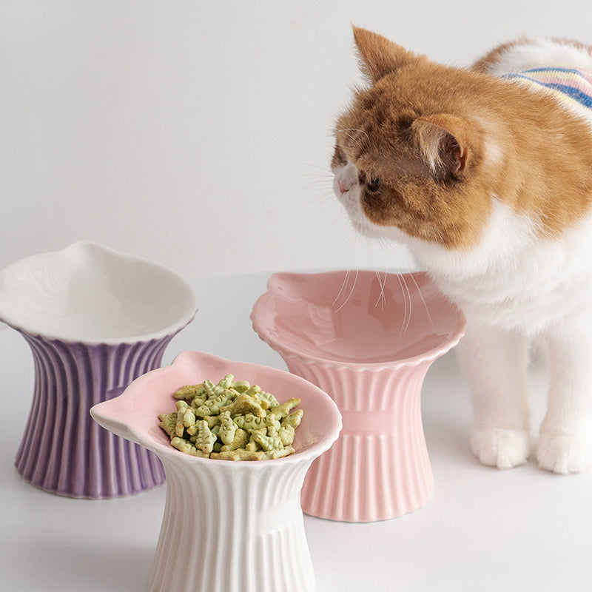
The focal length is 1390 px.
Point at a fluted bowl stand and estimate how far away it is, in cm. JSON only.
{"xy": [364, 380], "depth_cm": 81.9}
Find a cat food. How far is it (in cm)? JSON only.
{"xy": [231, 422], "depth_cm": 73.0}
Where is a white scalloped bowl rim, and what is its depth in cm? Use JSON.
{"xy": [212, 367], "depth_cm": 80.2}
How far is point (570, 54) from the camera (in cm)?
98.9
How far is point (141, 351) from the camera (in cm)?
83.6
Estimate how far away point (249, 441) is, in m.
0.727
